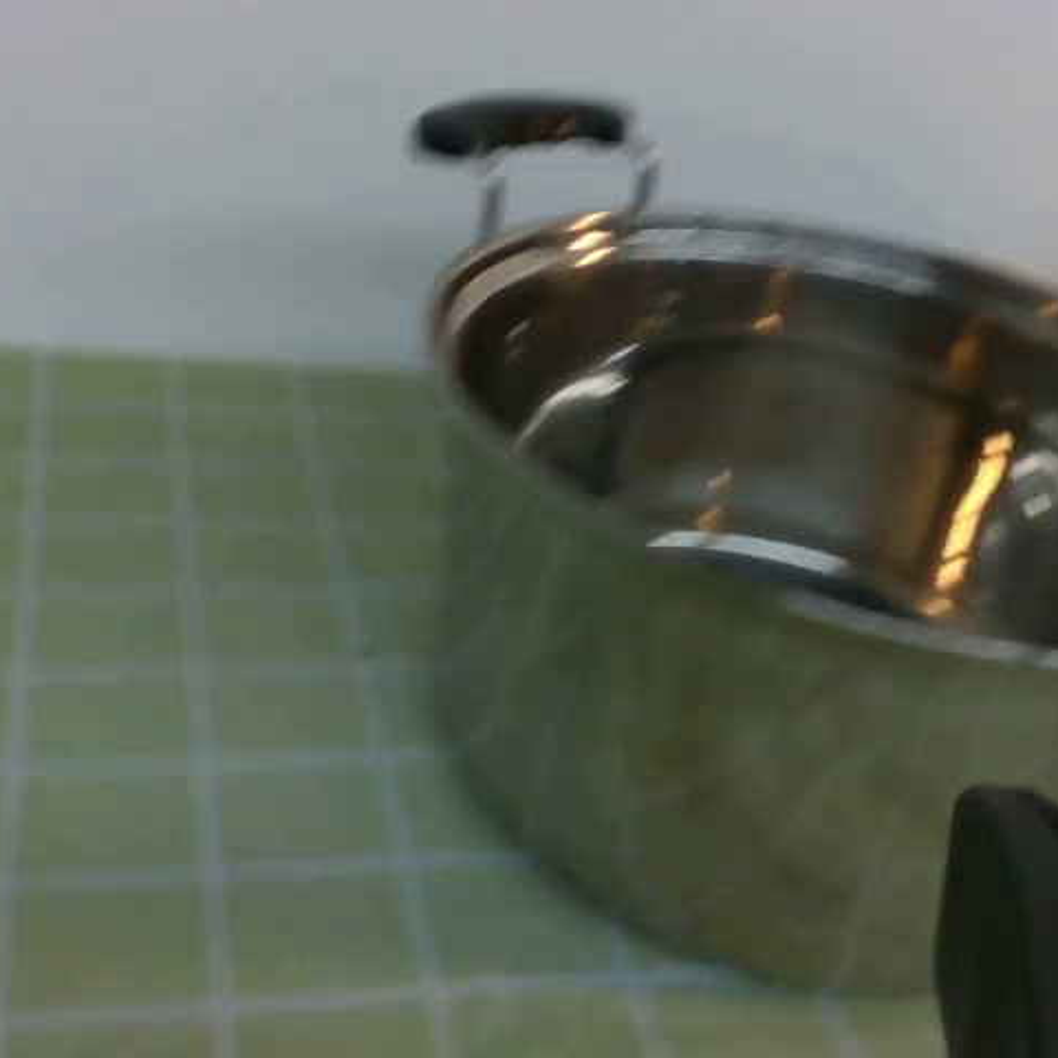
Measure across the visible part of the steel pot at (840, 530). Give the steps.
Real span ≈ 23.4 cm
Edge pixels: (830, 232), (830, 984)
Span in the image = 984 - 232 = 752 px
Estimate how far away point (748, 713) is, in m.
0.296
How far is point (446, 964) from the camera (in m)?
0.350
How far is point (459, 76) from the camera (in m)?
0.526
